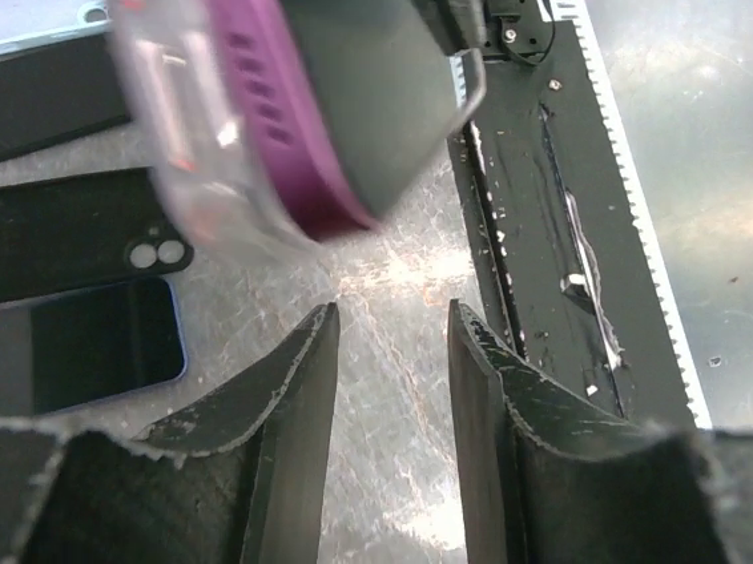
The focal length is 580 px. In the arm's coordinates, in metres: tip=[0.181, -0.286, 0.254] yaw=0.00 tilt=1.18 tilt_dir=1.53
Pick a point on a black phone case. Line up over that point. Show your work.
Black phone case: at (48, 237)
Going straight down, the gripper lands at: (352, 383)
Error right in the picture ≈ -0.203 m
Error up in the picture ≈ 0.090 m
Picture right, in the arm's axes = (cos(yaw), sin(yaw)) = (cos(0.00), sin(0.00)) = (1.000, 0.000)
Picture up, in the arm's axes = (-sin(yaw), cos(yaw)) = (0.000, 1.000)
Move = error right × picture right + error up × picture up = -0.203 × (1.000, 0.000) + 0.090 × (0.000, 1.000) = (-0.203, 0.090) m
Target = tip + move = (0.181, -0.286) + (-0.203, 0.090) = (-0.022, -0.196) m
Distance to move = √((-0.203)² + 0.090²) = 0.222 m
Lined up already (within 0.02 m)? 0.222 ≥ 0.02, so no
